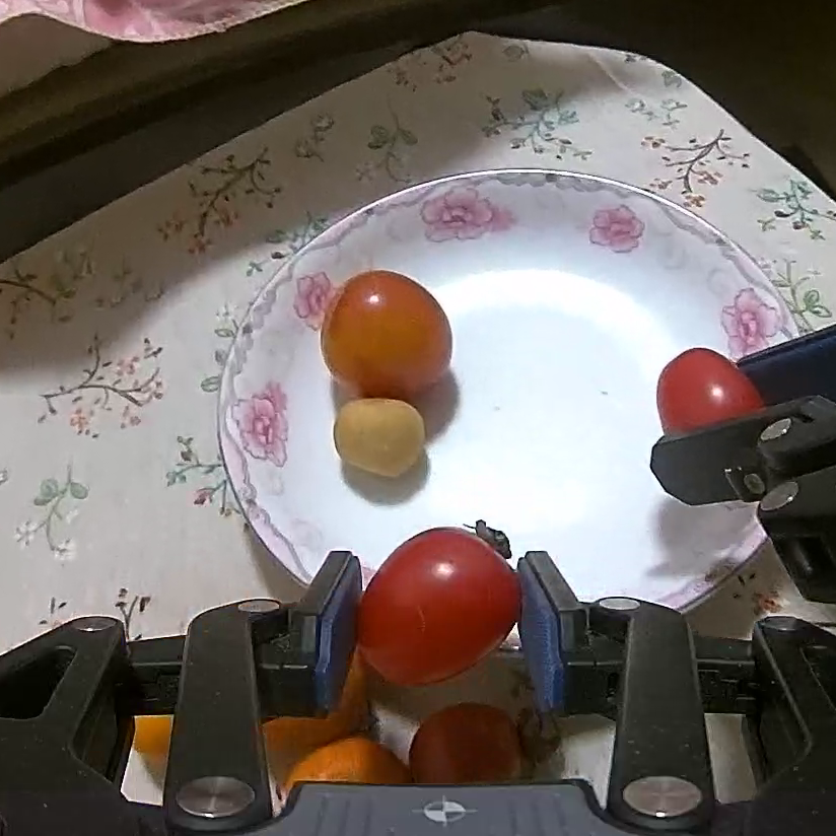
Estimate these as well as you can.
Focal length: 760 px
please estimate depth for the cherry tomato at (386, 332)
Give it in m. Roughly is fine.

~0.23 m

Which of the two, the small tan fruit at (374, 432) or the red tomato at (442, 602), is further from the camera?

The small tan fruit

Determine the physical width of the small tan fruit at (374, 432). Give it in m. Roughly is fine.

~0.03 m

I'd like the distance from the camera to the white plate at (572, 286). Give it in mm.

~274 mm

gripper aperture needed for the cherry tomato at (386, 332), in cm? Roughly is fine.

~4 cm

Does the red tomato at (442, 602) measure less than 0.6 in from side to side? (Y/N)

N

